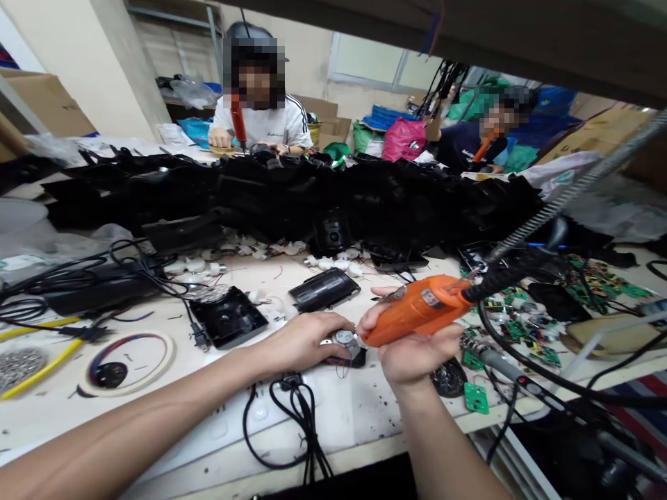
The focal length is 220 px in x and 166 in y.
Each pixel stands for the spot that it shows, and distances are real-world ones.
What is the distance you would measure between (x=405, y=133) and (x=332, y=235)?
6.905ft

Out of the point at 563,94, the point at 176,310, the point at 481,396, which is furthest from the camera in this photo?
the point at 563,94

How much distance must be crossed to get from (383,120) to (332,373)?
285.6 cm

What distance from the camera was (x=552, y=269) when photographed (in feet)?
1.820

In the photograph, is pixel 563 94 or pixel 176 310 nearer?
pixel 176 310

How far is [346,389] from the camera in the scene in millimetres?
306

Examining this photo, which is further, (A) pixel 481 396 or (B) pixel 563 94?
(B) pixel 563 94

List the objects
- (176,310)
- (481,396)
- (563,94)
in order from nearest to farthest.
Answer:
(481,396)
(176,310)
(563,94)

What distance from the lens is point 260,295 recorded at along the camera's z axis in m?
0.402

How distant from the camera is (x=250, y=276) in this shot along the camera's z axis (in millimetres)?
438

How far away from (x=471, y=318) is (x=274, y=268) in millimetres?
402

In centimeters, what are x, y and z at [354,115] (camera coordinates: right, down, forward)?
(24.9, -202.7, 248.0)

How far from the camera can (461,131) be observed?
1.227 m

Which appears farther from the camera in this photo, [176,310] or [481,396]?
[176,310]

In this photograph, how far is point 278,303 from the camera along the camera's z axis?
1.315 ft

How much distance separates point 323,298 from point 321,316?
94mm

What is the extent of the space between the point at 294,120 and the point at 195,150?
0.488m

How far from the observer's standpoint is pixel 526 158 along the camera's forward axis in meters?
2.519

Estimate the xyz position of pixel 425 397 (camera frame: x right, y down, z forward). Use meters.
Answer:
(0.088, 0.187, 0.207)

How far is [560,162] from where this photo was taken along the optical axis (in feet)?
3.000

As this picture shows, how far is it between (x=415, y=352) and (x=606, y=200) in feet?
3.376

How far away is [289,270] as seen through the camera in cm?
47.3

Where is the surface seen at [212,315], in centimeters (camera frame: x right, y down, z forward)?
(-19.9, 14.4, 37.4)
